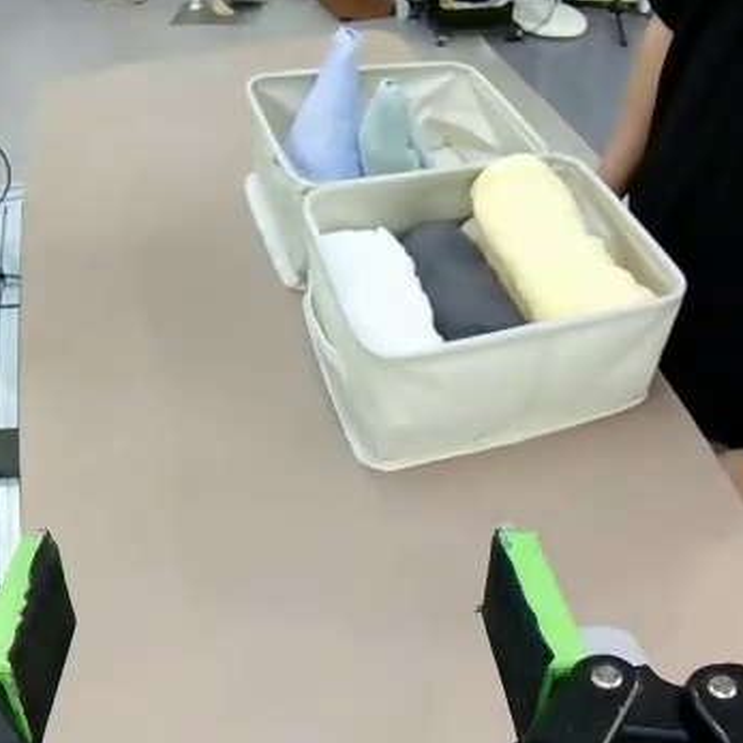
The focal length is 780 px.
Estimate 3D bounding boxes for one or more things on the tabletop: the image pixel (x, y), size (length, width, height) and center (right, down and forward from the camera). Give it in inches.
1. white fabric storage bin: [532, 380]; [12.0, 9.2, 5.2]; [3.8, -2.4, 27.0] in

